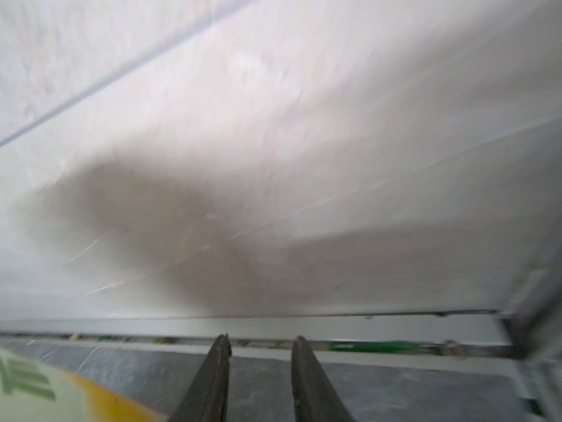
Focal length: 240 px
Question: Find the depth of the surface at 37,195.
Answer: Approximately 13.5 cm

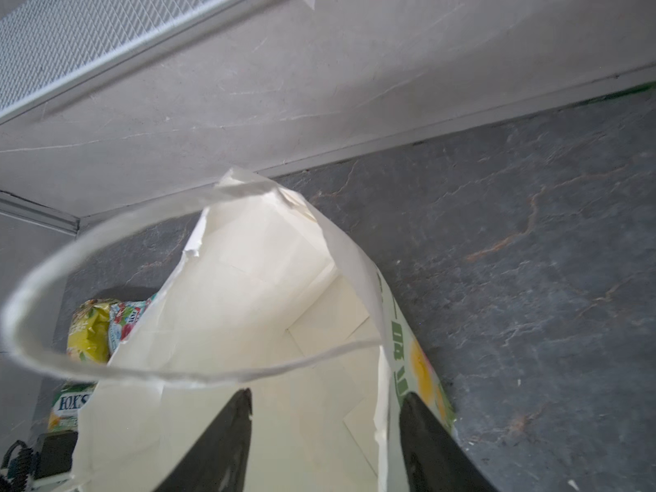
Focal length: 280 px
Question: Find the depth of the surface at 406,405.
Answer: Approximately 8.4 cm

